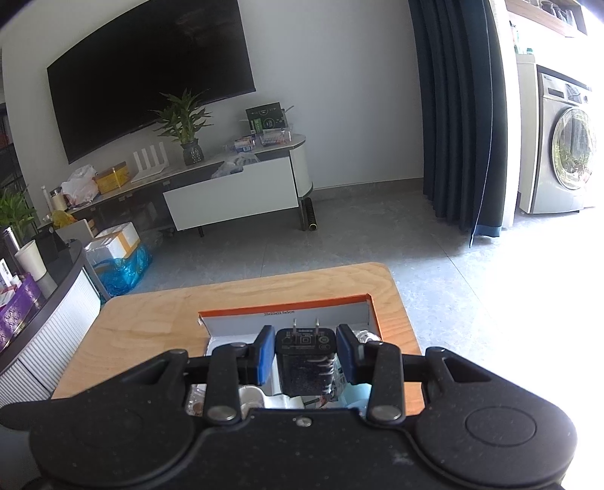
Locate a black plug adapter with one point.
column 305, row 362

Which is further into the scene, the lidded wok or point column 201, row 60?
I don't see a lidded wok.

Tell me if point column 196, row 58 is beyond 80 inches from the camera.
No.

